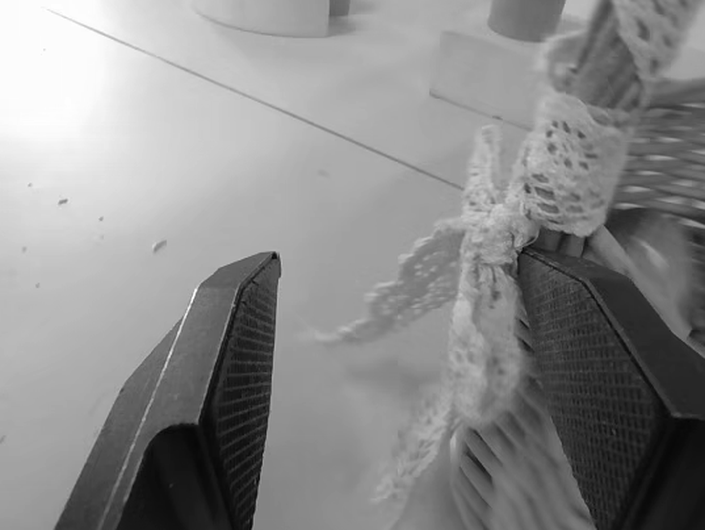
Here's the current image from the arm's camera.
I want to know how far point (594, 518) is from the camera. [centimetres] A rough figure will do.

7 centimetres.

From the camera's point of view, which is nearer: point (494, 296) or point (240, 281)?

Point (240, 281).

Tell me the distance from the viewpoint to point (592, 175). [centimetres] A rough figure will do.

9 centimetres.

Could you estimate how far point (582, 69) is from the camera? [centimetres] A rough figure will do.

9 centimetres.

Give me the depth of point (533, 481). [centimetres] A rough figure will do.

12 centimetres.

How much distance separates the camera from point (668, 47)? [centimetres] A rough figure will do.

8 centimetres.

